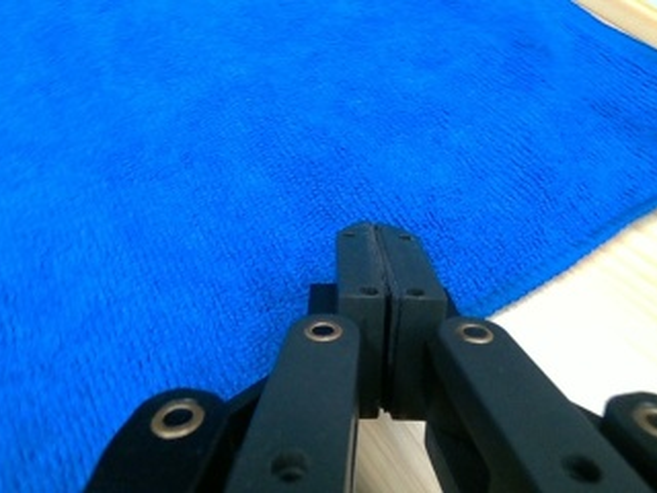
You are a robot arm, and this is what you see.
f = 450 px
cloth position in the image: (157, 175)
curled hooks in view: No.
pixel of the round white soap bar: Round white soap bar not found.
